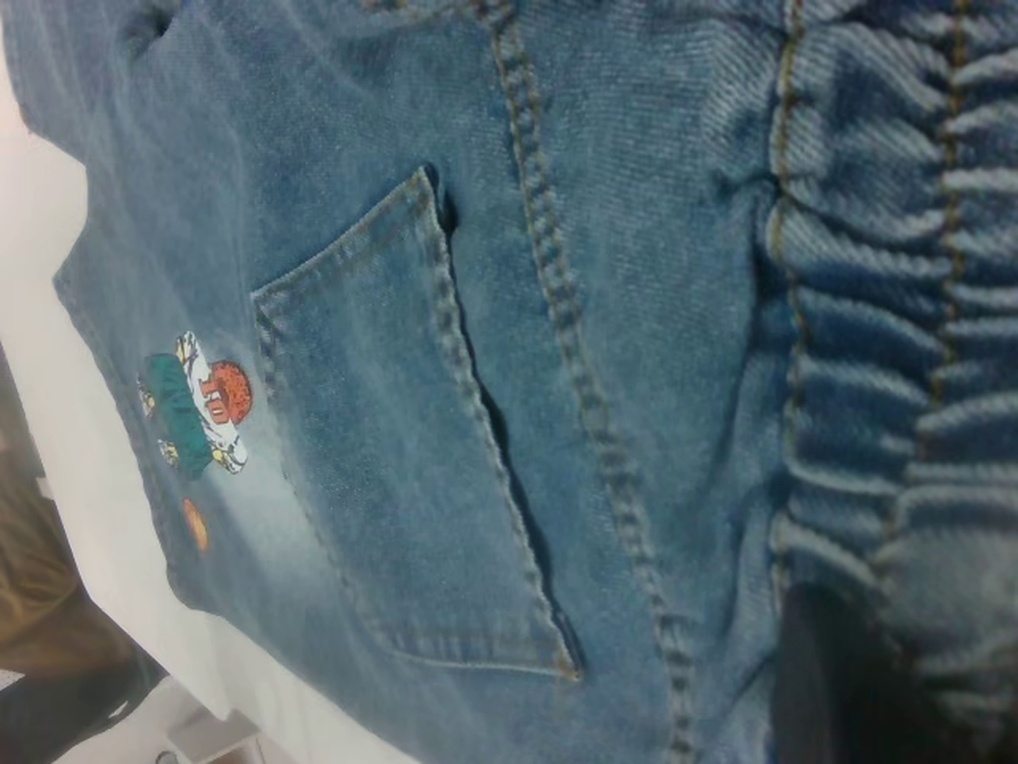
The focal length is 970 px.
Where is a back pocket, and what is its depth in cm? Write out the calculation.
Position in the image: (398, 473)
Edges: (334, 243), (458, 664)
Apparent size = sqrt((458 - 334)^2 + (664 - 243)^2) = 439 px
True size ≈ 11.7 cm
Distance from the camera = focal length * true size / apparent size = 970 * 11.7 / 439 = 25.9 cm
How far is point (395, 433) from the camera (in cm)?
25.7
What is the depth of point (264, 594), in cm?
40.9
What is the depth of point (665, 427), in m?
0.159
